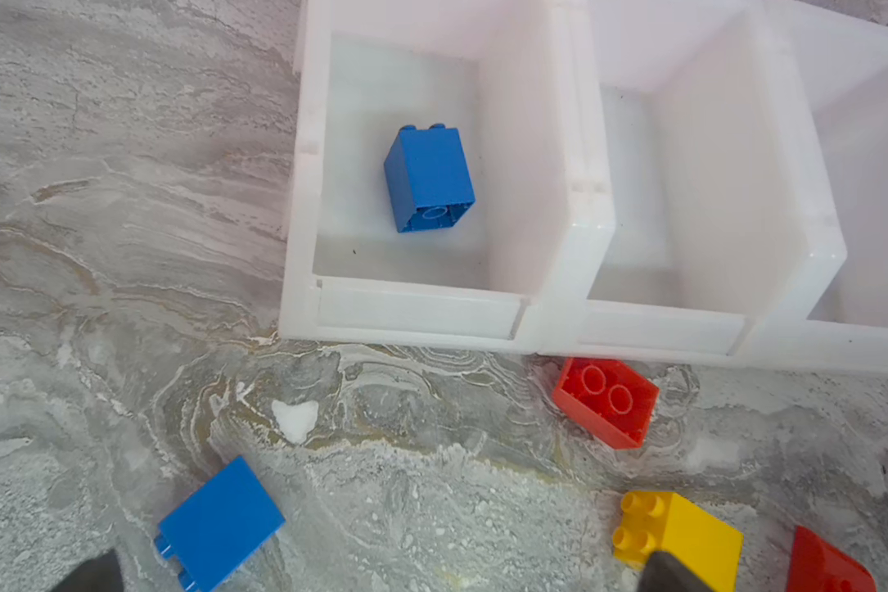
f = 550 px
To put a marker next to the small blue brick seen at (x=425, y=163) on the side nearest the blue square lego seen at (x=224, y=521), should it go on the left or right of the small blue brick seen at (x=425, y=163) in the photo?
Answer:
left
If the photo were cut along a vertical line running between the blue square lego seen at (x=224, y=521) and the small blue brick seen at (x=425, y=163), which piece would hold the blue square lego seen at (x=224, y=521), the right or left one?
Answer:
left
